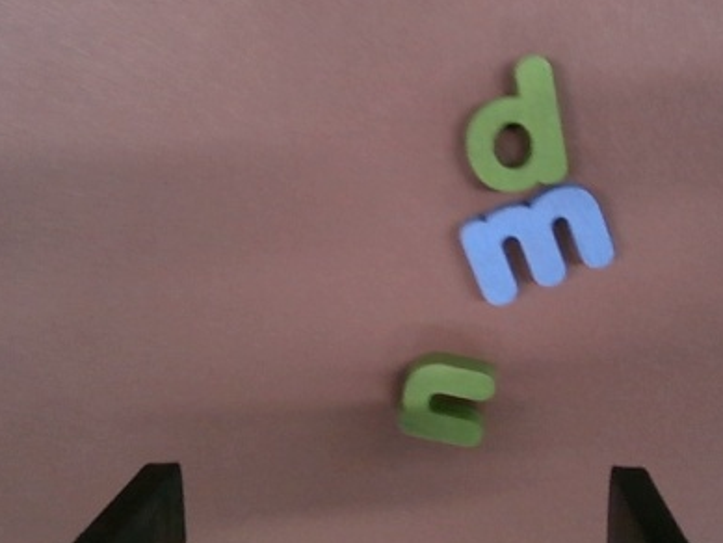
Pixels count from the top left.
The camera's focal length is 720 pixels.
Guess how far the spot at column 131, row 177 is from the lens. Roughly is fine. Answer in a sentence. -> Relative to the camera, the spot at column 131, row 177 sits at a depth of 8 inches.
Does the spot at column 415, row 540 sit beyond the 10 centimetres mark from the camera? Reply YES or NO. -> YES
